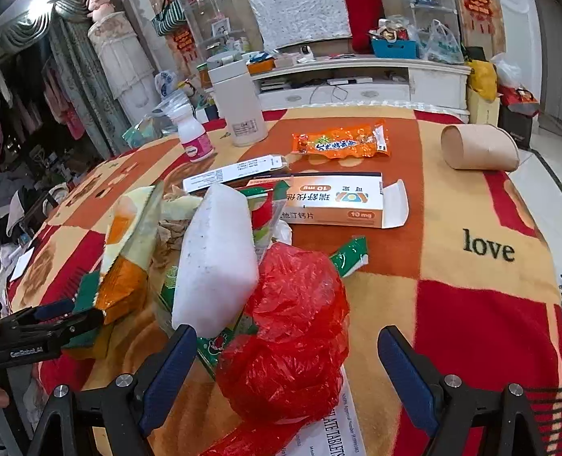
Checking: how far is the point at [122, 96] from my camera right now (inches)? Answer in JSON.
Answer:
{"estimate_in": 73.6}
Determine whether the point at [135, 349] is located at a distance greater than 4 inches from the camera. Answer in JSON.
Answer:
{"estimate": true}
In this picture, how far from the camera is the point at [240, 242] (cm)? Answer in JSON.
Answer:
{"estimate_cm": 12.1}
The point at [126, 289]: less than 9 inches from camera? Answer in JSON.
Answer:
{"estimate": true}
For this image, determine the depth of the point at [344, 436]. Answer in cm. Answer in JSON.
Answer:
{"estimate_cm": 8.7}
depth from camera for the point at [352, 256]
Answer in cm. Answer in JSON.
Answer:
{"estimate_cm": 16.4}
